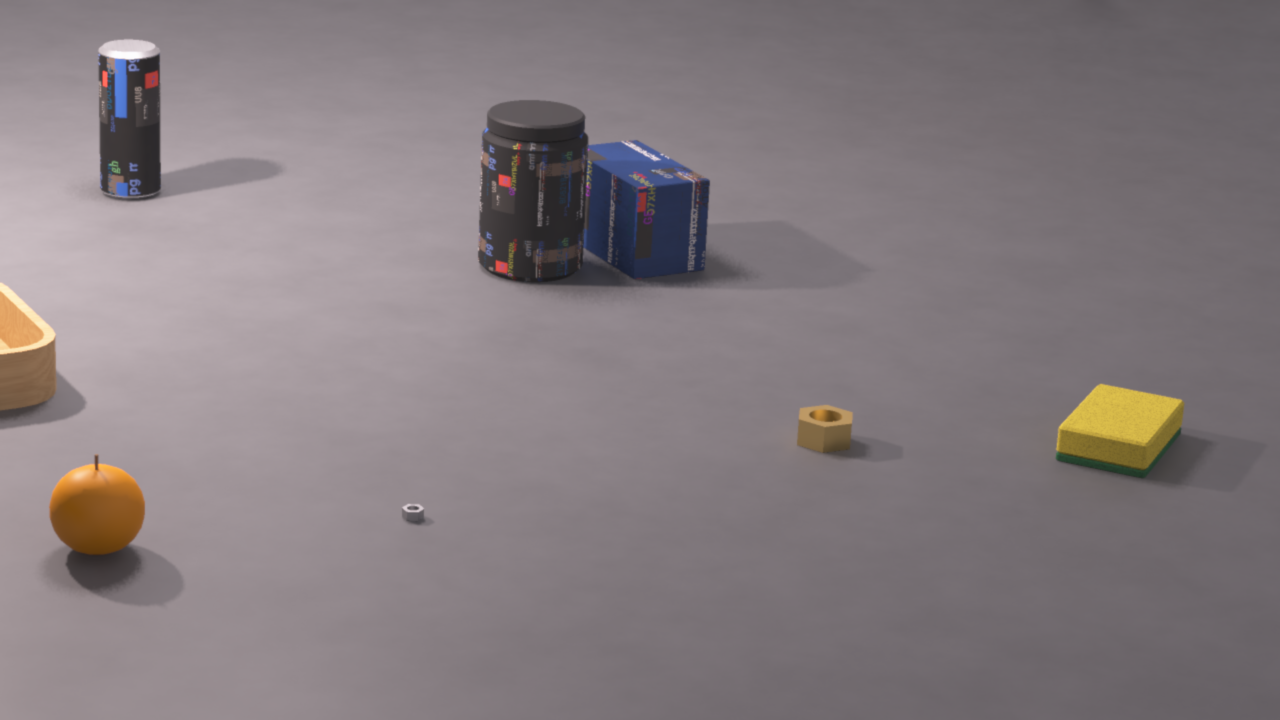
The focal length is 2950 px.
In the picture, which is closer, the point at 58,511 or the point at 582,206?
the point at 58,511

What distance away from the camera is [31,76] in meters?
2.967

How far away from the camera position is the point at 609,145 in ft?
8.372

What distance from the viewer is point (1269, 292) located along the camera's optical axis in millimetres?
2521

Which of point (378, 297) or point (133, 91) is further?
point (133, 91)

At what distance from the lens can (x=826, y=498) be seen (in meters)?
2.047

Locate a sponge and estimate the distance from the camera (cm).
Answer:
(1120, 431), 212.0 cm

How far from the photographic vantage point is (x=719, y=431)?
215.5cm

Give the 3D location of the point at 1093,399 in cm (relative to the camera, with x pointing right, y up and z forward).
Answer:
(33.5, -2.9, 217.9)

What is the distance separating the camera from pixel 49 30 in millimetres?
3142

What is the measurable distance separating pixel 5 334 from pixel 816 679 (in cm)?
77.4

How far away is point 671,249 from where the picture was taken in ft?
8.121

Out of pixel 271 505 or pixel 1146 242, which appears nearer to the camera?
pixel 271 505

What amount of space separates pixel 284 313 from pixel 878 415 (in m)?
0.489

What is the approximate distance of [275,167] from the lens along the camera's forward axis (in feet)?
8.912

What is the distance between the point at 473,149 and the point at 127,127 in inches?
14.54

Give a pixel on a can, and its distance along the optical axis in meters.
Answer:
[129, 119], 2.571 meters

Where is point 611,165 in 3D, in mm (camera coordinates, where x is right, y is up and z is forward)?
(-24, 164, 2495)

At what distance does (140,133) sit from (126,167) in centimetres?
3.3
